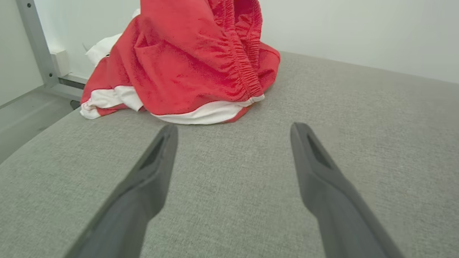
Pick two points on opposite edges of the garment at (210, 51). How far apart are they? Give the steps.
Real size ≈ 20.9 cm
Edges: (112, 46), (279, 56)
Size in the image = √((279 − 112)² + (56 − 46)²) = 167 px
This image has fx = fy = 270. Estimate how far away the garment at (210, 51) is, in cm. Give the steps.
Depth = focal length × real size ÷ size in the image = 270 × 20.9 ÷ 167 = 33.8 cm
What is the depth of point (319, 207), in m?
0.081
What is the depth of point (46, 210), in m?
0.229
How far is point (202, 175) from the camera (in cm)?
25.2
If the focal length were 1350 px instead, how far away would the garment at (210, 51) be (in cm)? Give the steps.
Depth = focal length × real size ÷ size in the image = 1350 × 20.9 ÷ 167 = 169.0 cm
